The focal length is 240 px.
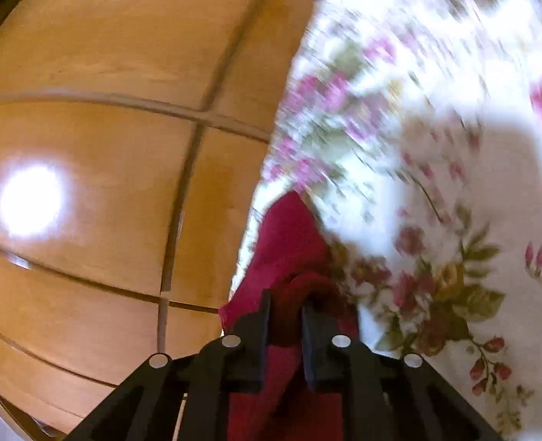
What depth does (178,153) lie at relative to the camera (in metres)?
0.391

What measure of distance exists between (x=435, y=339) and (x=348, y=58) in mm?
270

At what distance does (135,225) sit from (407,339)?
1.491 feet

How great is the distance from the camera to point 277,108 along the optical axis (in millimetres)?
414

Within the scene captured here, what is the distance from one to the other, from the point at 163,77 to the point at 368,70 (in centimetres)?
35.2

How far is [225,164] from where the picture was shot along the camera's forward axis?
1.378 feet

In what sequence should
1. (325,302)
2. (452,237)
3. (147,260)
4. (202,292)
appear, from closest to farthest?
(452,237)
(325,302)
(147,260)
(202,292)

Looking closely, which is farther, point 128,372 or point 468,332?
point 128,372

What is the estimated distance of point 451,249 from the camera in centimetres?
8.1

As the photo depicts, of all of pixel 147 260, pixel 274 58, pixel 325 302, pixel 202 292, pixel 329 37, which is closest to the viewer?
pixel 325 302

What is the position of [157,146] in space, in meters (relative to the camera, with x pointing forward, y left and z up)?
(0.377, 0.205, 0.135)

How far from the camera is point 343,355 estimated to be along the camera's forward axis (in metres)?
0.063

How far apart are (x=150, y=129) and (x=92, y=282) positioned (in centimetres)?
34.6

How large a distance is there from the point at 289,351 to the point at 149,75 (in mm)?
467

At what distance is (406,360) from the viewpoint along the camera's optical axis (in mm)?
56

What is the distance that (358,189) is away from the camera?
0.161 meters

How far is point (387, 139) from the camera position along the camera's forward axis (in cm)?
14.1

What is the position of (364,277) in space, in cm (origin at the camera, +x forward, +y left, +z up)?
(13.1, -5.6, -3.4)

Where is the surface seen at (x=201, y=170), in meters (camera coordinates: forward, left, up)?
(0.411, 0.127, 0.091)

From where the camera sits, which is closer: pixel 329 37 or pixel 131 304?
pixel 329 37

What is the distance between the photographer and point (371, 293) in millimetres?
121

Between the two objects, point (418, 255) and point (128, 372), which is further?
point (128, 372)
